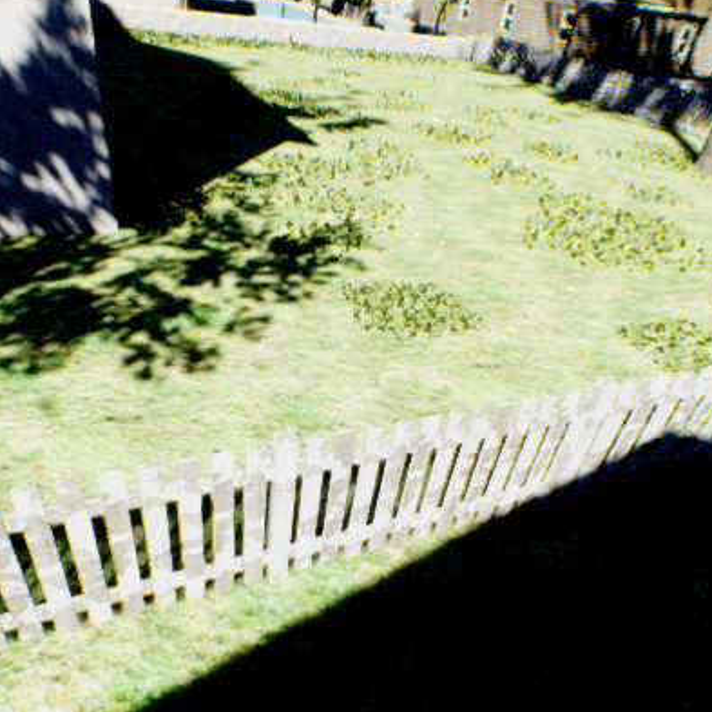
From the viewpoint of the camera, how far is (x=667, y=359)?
739 centimetres

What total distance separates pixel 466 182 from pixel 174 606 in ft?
38.0

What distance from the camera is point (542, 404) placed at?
13.4 ft

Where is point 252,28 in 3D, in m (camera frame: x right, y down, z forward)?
(-4.73, -14.63, 28.16)

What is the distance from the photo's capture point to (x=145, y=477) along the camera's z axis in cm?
300

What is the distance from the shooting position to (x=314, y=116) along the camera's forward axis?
16824 millimetres

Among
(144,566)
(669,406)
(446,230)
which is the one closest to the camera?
(144,566)

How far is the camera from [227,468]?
319 centimetres

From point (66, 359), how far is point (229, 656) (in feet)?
12.2

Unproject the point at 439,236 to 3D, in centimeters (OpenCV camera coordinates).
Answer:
(141, -198, 1024)

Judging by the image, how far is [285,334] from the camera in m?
6.85

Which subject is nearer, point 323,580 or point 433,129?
point 323,580

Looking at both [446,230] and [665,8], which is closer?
[446,230]

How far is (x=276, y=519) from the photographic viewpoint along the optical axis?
3.59 metres

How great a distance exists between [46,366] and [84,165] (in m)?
3.54

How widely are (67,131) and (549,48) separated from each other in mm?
37553

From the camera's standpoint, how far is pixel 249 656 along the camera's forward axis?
3.46 m

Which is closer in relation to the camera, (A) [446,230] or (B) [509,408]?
(B) [509,408]

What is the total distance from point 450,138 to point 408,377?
1197cm

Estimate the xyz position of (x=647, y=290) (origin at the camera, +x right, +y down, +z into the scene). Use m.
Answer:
(4.58, -0.97, 9.41)

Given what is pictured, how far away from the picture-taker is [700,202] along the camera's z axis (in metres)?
14.5

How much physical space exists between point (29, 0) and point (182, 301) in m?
3.67

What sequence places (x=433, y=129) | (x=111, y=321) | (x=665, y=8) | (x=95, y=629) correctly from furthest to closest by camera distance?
(x=665, y=8) > (x=433, y=129) > (x=111, y=321) > (x=95, y=629)
